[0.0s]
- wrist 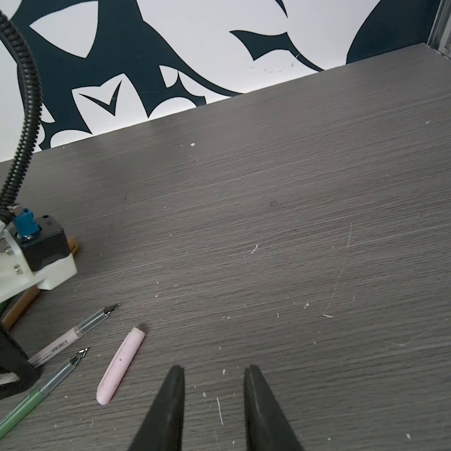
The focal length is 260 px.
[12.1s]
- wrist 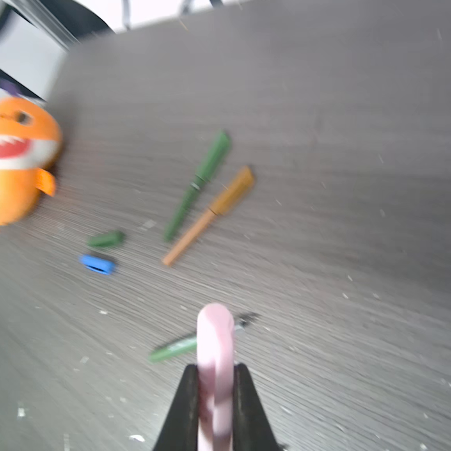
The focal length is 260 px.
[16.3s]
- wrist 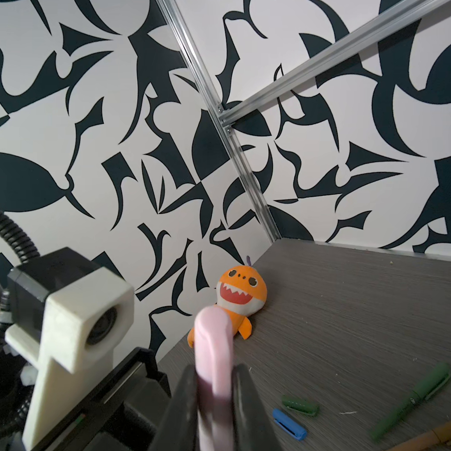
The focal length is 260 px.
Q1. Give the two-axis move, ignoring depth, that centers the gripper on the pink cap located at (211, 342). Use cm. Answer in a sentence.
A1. Shift it 0.0 cm to the left and 2.0 cm up.

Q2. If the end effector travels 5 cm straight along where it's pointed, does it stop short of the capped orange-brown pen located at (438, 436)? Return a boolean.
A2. true

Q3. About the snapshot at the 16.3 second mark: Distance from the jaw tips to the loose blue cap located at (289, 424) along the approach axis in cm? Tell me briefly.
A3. Roughly 16.1 cm.

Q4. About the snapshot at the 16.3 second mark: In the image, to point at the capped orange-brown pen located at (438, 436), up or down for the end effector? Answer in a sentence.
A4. Go down.

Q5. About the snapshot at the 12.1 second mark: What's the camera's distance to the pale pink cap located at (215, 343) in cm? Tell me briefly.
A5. 8.2 cm from the camera.

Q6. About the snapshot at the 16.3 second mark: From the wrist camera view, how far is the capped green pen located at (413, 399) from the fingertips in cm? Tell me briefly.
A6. Approximately 39.0 cm.

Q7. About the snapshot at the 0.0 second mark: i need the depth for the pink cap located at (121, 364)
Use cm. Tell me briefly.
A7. 22.6 cm, roughly.

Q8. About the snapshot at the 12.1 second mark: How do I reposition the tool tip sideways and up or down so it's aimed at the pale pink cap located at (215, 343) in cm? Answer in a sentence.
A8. Adjust 0.1 cm to the right and 2.0 cm up.

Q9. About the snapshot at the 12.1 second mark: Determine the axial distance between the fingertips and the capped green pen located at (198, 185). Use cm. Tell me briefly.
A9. Close to 23.6 cm.

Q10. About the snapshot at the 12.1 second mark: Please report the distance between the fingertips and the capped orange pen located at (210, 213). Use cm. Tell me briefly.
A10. Something like 20.3 cm.

